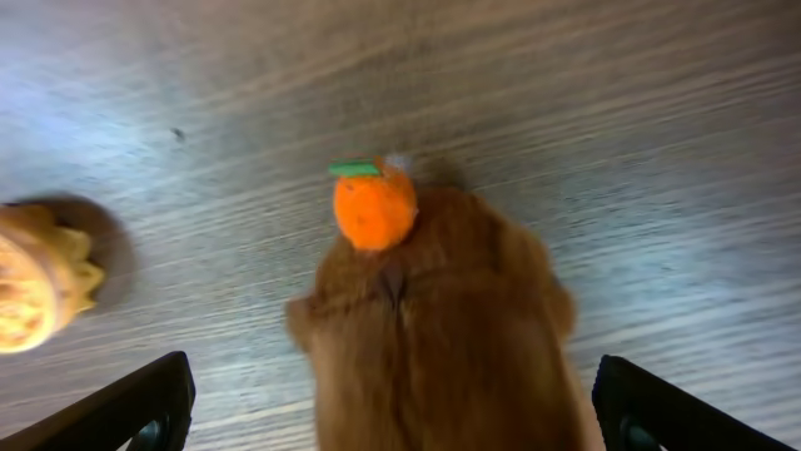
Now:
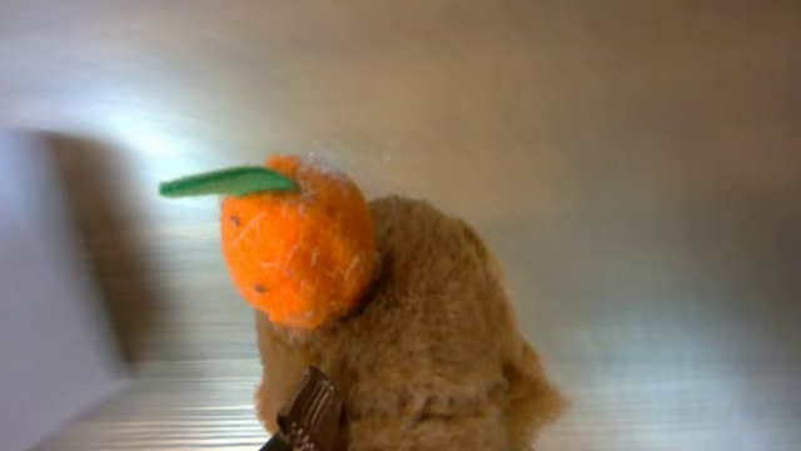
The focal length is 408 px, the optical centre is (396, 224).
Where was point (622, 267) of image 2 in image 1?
[508, 144]
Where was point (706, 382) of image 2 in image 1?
[676, 303]
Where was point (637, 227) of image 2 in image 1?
[521, 62]
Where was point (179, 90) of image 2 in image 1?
out of view
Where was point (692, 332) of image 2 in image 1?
[645, 230]
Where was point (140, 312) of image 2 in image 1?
out of view
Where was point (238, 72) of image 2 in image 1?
out of view
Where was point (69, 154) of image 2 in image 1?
out of view
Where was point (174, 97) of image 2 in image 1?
out of view
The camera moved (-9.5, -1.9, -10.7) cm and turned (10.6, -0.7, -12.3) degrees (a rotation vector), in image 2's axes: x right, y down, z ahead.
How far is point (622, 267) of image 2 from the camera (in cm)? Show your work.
Same point in image 1: (508, 144)
Lens distortion: small
Corrected for the turn = (508, 144) rotated by (-10.6, 0.7, 12.3) degrees = (518, 246)
Parallax in x = 518 - 622 = -104 px
Pixels from centre = 518 - 396 = 122 px
Depth = (focal length × move right - pixels from centre × move ahead) / parallax = (408 × (-9.5) - 122 × (-10.7)) / (-104) = (-3876 - (-1305.4)) / (-104) = -2570.6 / (-104) = 24.7 cm
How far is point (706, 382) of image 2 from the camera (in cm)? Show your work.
Same point in image 1: (676, 303)
Lens distortion: small
Corrected for the turn = (676, 303) rotated by (-10.6, 0.7, 12.3) degrees = (670, 451)
Parallax in y = 451 - 382 = 69 px
Pixels from centre = 451 - 224 = 227 px
Depth = (focal length × move down - pixels from centre × move ahead) / parallax = (408 × (-1.9) - 227 × (-10.7)) / 69 = (-775.2 - (-2428.9)) / 69 = 1653.7 / 69 = 24.0 cm
